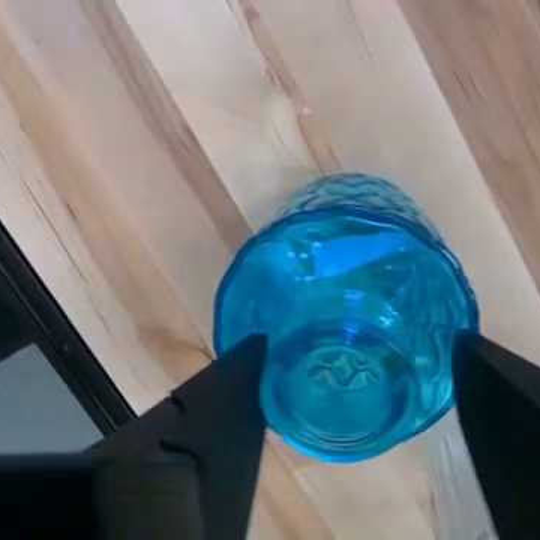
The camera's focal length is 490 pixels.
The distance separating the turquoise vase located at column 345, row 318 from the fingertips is 1 cm.
